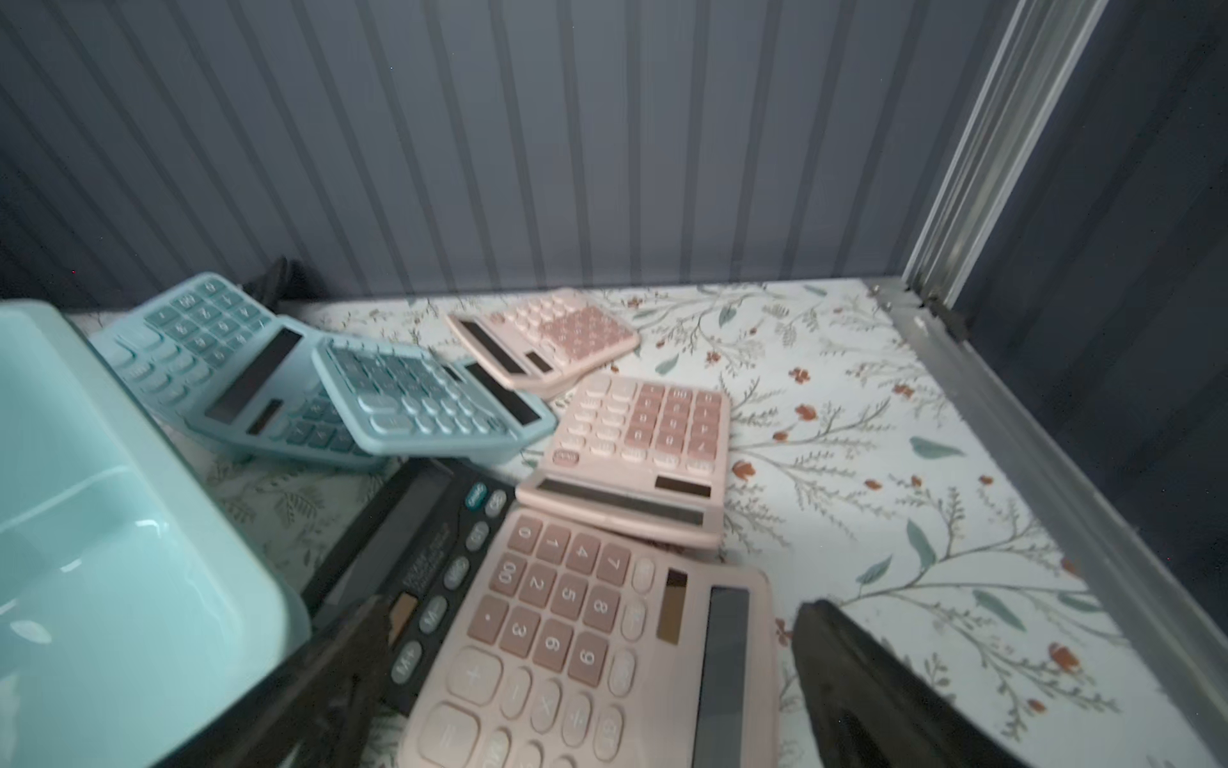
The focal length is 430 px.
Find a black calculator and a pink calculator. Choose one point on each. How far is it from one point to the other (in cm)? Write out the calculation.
Black calculator: pixel (425, 532), depth: about 26.1 cm
Pink calculator: pixel (565, 617), depth: about 21.5 cm
Gap in the image plane: about 9.2 cm
Depth gap = 26.1 - 21.5 = 4.6 cm
Straight-line distance = sqrt(gap in the image plane^2 + depth gap^2) = sqrt(9.2^2 + 4.6^2) = 10.3 cm
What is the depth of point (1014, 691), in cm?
20.6
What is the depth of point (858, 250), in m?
0.445
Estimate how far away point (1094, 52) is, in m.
0.302
